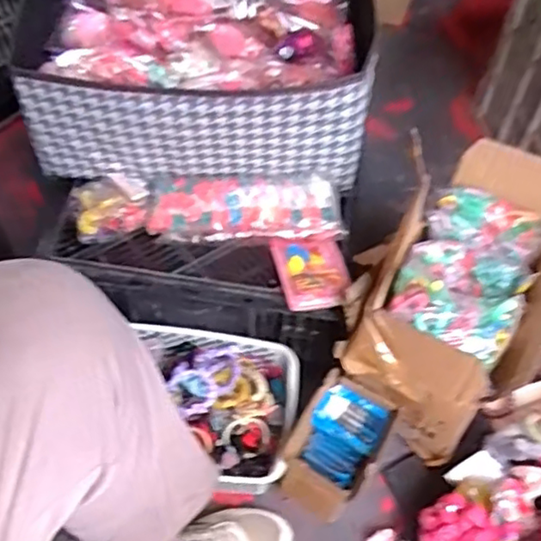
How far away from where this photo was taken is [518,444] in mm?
768

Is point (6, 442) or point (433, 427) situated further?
point (433, 427)

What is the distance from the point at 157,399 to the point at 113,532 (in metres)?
0.140

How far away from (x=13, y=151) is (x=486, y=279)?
2.785 ft

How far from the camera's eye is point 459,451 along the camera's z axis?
0.793m

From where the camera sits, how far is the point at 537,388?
87.6 cm

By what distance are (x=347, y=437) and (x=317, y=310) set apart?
157 millimetres

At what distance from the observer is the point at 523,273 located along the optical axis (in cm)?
75.7

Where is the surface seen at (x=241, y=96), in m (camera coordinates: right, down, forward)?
(-0.032, -0.178, 0.693)

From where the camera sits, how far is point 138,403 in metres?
0.489

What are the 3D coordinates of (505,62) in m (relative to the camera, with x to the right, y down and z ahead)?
(0.393, -0.340, 1.121)

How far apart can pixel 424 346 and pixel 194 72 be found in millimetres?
422

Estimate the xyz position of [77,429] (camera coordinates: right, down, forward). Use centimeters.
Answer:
(-12.8, 10.6, 40.3)

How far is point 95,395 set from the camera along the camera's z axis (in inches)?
15.83

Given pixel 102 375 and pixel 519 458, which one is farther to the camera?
pixel 519 458

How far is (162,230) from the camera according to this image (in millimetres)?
780

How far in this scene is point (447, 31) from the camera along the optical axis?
1444 mm

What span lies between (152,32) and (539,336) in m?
0.572

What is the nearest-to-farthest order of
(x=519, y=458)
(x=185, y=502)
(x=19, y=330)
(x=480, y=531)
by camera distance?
(x=19, y=330)
(x=185, y=502)
(x=480, y=531)
(x=519, y=458)

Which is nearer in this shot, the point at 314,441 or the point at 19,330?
the point at 19,330

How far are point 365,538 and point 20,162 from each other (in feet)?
2.841

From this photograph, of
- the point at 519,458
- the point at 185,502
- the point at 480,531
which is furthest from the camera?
the point at 519,458

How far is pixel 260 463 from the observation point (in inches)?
29.21
